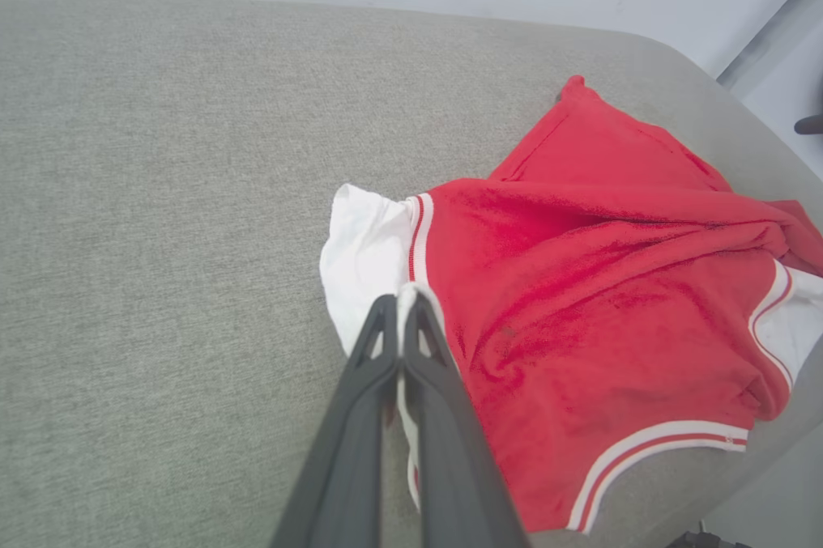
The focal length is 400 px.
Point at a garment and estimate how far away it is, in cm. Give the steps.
Pixel: (588, 322)
Edges: (470, 179), (746, 445)
Span in the image = sqrt((746 - 470)^2 + (445 - 179)^2) = 383 px
Real span: about 23.8 cm
Distance = focal length * real span / span in the image = 400 * 23.8 / 383 = 24.9 cm
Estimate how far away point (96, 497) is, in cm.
14.4
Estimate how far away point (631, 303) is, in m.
0.253
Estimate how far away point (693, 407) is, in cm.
23.5
